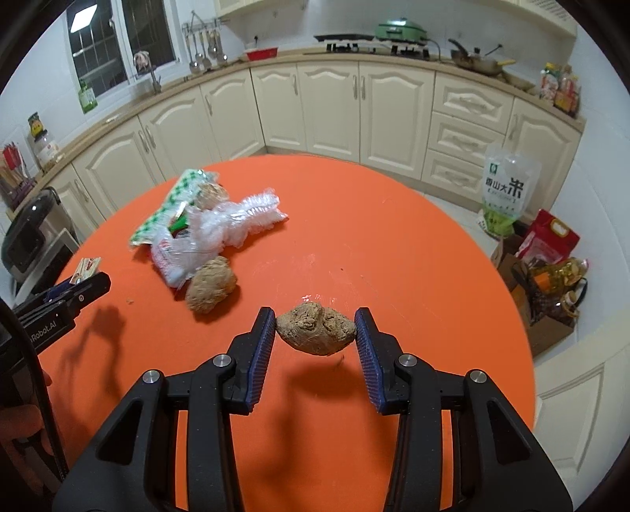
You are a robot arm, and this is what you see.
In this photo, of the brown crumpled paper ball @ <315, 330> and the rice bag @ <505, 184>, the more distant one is the rice bag.
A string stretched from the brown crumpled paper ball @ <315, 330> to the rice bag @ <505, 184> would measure 52.6 inches.
